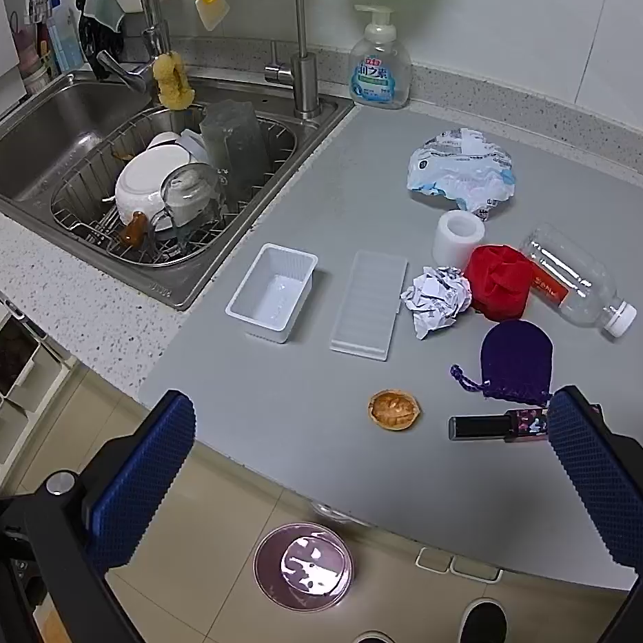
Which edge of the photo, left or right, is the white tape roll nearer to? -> right
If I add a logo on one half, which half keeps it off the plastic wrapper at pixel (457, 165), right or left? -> left
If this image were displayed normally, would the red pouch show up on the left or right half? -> right
